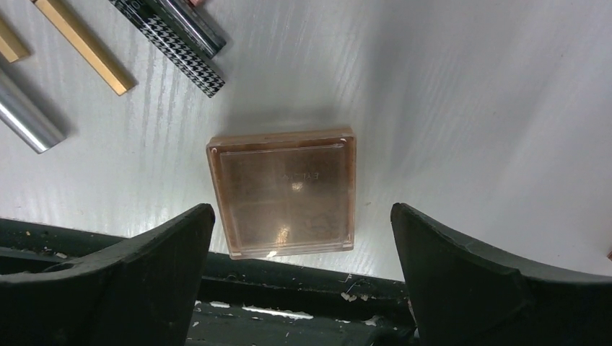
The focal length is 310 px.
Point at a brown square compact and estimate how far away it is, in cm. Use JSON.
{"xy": [283, 190], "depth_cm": 15.4}
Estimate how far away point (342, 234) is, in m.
0.166
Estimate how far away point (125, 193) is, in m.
0.157
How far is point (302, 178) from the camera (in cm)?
15.2
